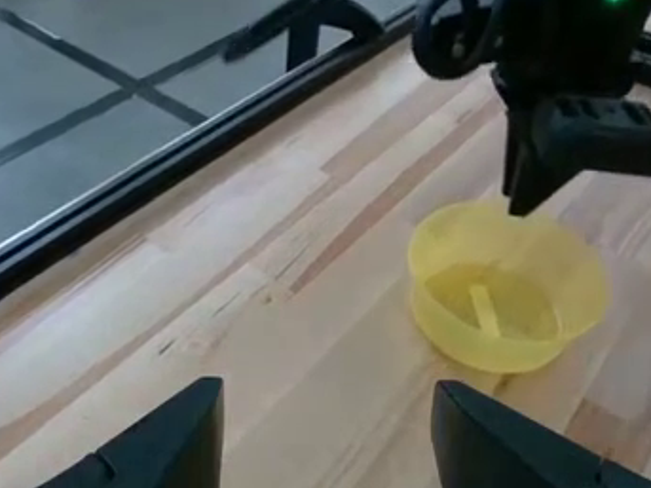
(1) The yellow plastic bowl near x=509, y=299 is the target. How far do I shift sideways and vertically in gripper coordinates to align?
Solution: 139 mm to the right, 81 mm down
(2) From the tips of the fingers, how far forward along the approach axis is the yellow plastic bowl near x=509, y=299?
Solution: ~287 mm
